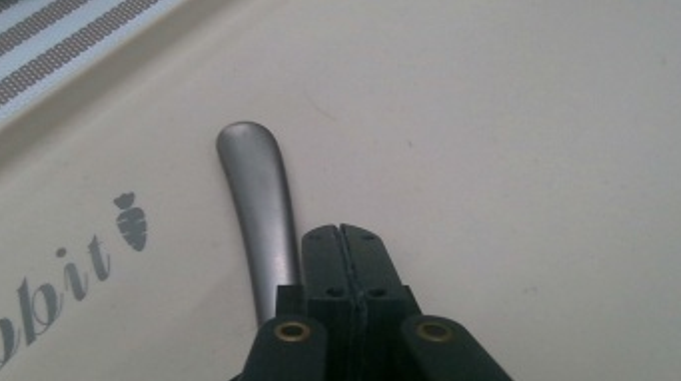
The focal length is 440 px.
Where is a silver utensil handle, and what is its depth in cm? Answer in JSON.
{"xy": [262, 212], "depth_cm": 12.1}
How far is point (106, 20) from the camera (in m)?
0.167
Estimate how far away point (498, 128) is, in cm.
13.6
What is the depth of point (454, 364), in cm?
6.3
